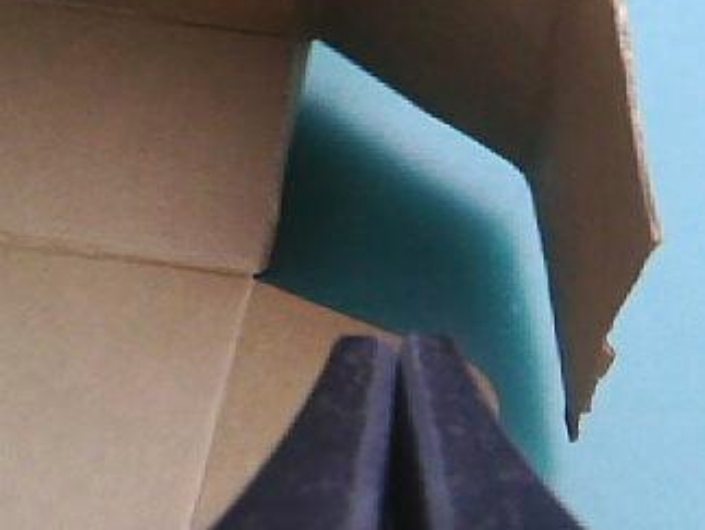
### Camera distance of pixel (688, 498) (centimetres)? Answer in JSON.
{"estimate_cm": 36.7}

### Is the gap between the camera and pixel (335, 79) smaller than 100 cm? Answer in JSON.
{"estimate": true}

### Depth to pixel (271, 44), please. I need it in centimetres. Answer in JSON.
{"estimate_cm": 41.7}

### Give me the range from the camera to pixel (422, 208). I need it in centimetres. Answer in JSON.
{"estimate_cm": 41.5}

### Tell me the distance from the camera to pixel (428, 97). I need it in centimetres. Answer in JSON.
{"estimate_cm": 39.0}

### Report the depth value at pixel (697, 66). I need it in centimetres. Answer in JSON.
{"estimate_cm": 44.1}

### How far is pixel (335, 79) away from pixel (697, 66) (centimetres)? Answer in JSON.
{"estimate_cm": 15.2}

### Range to pixel (404, 182) (centimetres)? Answer in JSON.
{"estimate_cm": 42.0}

